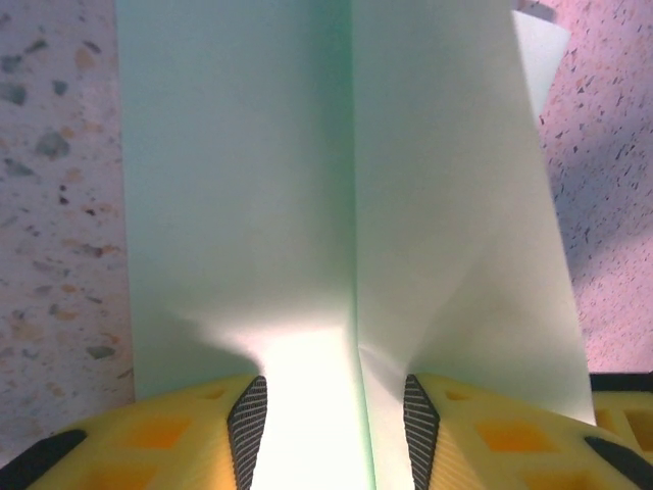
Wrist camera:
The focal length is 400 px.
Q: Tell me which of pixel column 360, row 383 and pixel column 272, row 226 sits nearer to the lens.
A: pixel column 272, row 226
